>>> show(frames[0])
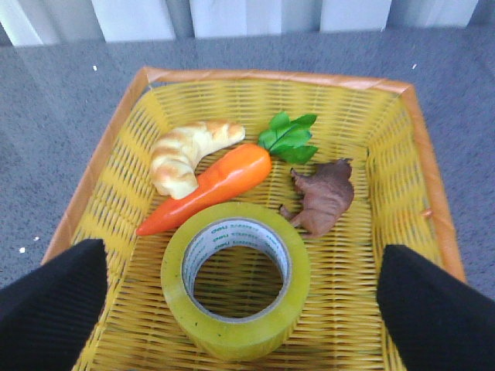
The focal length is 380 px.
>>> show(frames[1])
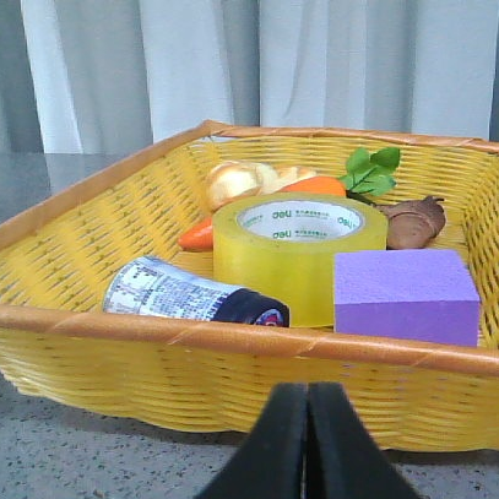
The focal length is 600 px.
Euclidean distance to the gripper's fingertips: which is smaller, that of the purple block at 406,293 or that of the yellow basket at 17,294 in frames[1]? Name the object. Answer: purple block
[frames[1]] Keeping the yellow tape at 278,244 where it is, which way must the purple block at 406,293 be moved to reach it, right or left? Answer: left
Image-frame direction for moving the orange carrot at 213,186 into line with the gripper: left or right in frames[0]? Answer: right
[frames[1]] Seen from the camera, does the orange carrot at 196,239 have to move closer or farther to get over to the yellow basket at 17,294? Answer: closer
